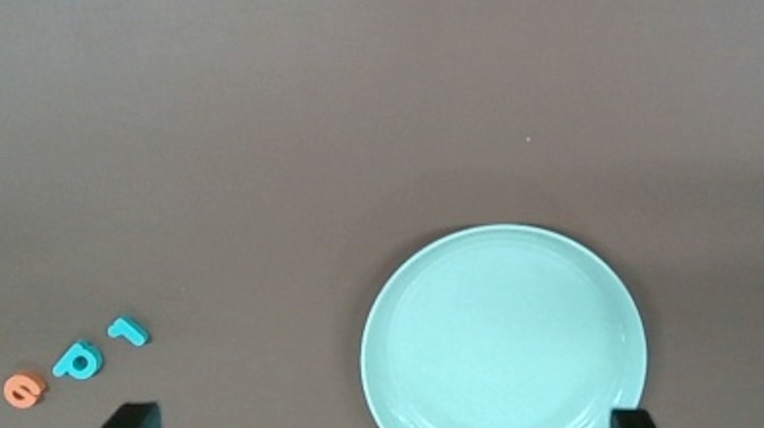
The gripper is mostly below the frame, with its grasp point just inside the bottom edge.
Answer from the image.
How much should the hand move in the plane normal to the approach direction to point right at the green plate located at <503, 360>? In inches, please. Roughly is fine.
2 in to the right / 5 in down
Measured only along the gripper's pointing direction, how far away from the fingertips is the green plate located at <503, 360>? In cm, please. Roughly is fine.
37 cm
